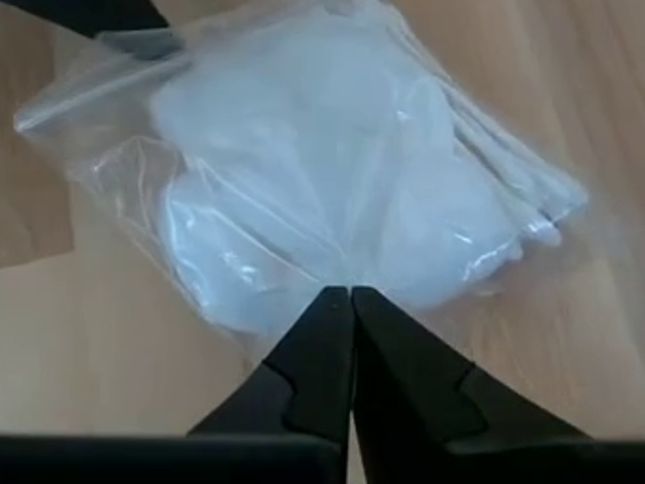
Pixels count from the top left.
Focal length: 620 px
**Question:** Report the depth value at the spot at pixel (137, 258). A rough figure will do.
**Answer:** 0.16 metres.

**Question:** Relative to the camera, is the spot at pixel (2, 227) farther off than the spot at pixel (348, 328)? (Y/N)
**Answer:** Y.

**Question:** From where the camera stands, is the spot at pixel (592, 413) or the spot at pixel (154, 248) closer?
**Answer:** The spot at pixel (592, 413).

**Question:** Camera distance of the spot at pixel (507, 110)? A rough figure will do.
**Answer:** 0.15 metres.

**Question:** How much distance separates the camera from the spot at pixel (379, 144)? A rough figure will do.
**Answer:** 0.15 metres.

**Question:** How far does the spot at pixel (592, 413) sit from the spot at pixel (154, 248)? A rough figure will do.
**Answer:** 0.11 metres.

